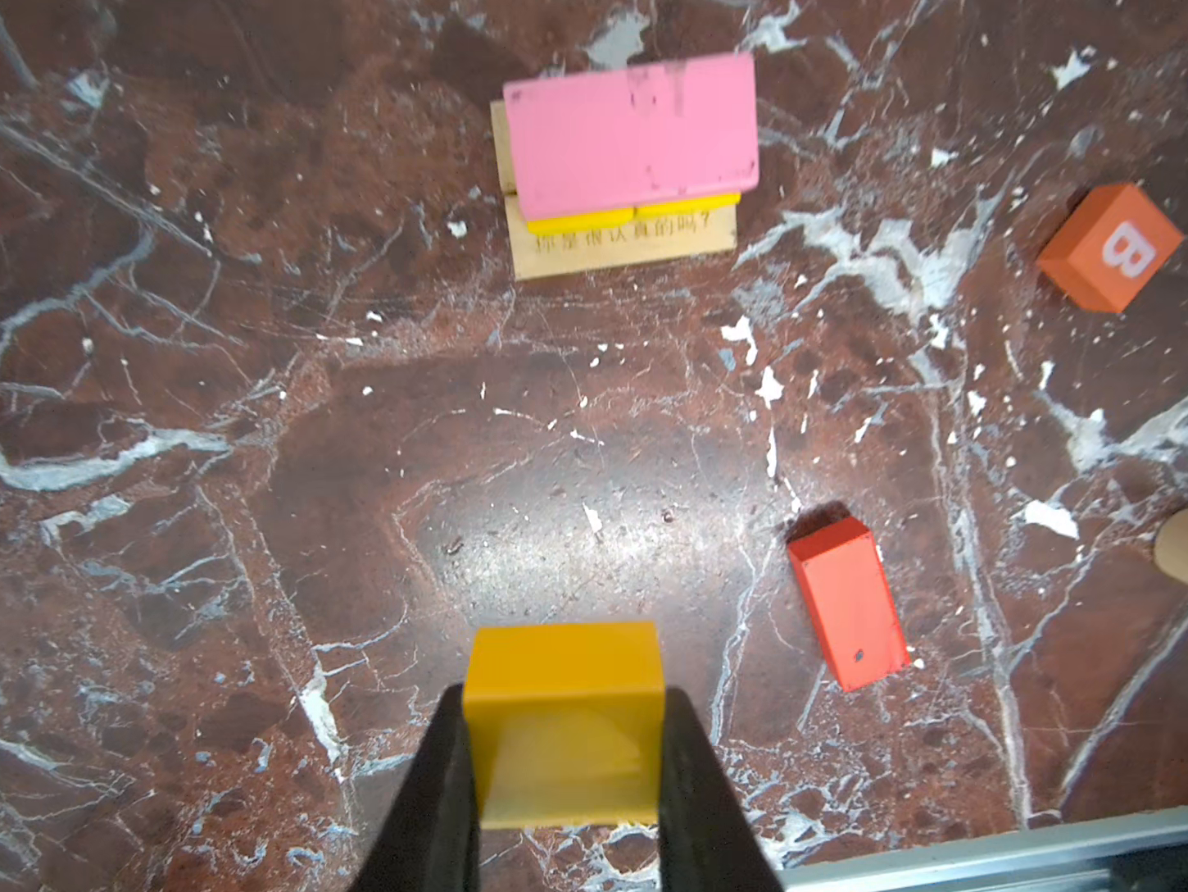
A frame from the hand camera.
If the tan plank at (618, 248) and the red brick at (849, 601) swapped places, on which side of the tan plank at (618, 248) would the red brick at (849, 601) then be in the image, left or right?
left
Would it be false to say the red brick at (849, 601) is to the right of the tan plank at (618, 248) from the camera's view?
no
